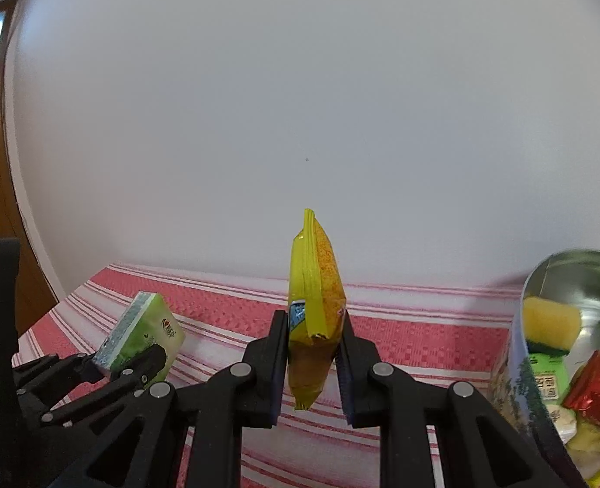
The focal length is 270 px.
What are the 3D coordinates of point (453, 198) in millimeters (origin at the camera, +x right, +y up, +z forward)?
(167, 52, 255)

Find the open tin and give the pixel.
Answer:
(566,270)

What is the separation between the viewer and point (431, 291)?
0.300 meters

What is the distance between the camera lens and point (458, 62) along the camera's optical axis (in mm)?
184

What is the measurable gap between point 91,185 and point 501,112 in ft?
2.428

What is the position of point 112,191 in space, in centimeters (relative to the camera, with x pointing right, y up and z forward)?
(-39.2, 11.3, 45.1)

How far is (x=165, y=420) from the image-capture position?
5.4cm

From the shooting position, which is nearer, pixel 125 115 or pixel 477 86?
pixel 477 86

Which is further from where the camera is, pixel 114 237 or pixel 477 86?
pixel 114 237

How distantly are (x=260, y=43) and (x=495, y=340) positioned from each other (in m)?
0.405

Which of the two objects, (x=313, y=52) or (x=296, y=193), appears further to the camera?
(x=296, y=193)

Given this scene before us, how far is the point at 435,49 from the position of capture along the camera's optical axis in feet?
0.610

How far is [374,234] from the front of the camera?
31.1 centimetres

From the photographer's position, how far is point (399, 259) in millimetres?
316

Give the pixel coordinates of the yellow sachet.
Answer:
(314, 297)

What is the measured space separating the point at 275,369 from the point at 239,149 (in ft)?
0.967

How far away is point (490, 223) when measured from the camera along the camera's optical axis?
25.1 centimetres

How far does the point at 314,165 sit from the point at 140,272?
413 mm

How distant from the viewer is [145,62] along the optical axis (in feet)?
0.946
